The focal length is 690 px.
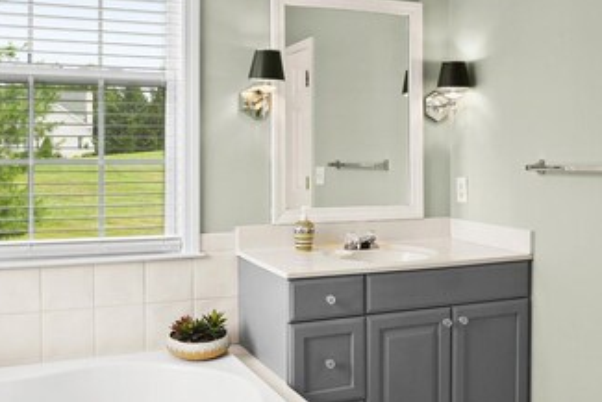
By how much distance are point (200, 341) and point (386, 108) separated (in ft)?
4.32

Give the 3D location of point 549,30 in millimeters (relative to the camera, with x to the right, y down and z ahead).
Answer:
(949, -655, 2671)

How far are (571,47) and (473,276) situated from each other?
3.04 ft

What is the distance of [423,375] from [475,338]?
26cm

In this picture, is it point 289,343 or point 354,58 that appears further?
point 354,58

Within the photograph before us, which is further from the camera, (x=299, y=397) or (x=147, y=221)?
(x=147, y=221)

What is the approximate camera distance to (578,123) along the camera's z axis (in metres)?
2.55

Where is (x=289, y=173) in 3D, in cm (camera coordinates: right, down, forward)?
(-5, -12, 297)

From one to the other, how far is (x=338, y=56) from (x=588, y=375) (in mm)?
1600

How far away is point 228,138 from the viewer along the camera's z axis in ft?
9.38

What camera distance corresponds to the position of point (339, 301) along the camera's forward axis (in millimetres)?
2480

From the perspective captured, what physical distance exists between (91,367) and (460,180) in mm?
1783

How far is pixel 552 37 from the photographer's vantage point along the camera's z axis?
8.71ft

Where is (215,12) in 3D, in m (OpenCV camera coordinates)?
(-0.35, -0.78, 2.81)

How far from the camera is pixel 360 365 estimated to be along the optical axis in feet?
8.29

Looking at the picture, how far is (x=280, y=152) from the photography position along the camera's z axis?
9.63ft

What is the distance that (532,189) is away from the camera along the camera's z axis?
2782 mm

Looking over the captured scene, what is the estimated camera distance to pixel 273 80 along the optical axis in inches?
111

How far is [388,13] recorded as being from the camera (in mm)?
3121

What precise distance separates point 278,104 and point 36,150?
987mm

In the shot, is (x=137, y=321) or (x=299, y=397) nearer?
(x=299, y=397)
